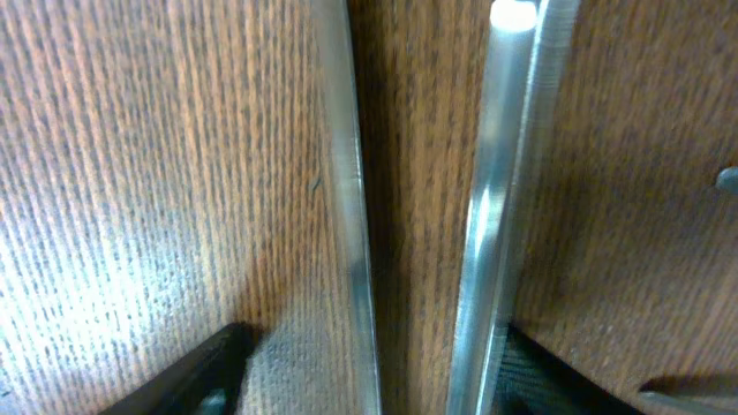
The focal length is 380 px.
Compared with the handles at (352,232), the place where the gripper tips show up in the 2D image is lower.
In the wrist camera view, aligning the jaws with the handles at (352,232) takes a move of 0.3 centimetres left and 3.0 centimetres up.
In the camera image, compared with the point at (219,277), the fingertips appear lower.
